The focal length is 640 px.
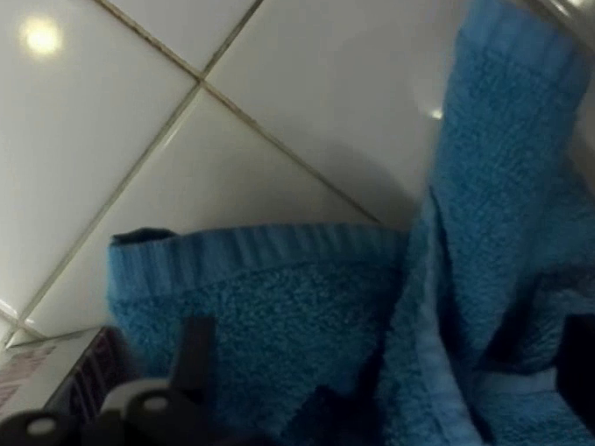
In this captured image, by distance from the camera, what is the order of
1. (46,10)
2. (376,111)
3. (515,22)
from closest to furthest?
(515,22) → (46,10) → (376,111)

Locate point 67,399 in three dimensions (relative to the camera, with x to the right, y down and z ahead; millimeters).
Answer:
(-58, 45, 158)

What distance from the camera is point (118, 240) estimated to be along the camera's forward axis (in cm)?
18.3

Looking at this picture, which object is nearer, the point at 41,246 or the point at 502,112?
the point at 502,112

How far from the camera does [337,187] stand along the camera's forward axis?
247 mm

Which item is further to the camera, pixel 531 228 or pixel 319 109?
pixel 319 109

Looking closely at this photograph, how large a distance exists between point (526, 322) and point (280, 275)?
9.7 cm

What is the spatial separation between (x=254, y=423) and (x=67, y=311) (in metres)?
0.09

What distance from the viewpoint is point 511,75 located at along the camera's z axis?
185 millimetres

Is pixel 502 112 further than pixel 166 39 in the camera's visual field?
No

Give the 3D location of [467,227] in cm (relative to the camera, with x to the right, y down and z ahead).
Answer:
(5.0, 0.1, 19.2)

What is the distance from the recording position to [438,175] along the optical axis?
204 mm

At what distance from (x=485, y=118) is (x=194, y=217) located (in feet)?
0.35

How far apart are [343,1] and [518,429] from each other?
0.545 ft

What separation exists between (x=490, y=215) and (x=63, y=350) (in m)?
0.14

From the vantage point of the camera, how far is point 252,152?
240mm

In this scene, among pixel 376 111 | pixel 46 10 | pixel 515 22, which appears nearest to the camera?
pixel 515 22

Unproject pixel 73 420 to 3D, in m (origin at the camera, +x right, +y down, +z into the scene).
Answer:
(-0.039, 0.034, 0.109)

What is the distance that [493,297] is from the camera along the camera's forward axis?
0.19 meters

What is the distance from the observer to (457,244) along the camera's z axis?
194 mm

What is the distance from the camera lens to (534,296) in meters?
0.24

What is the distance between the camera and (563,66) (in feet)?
0.60

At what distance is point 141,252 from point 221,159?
6.9cm
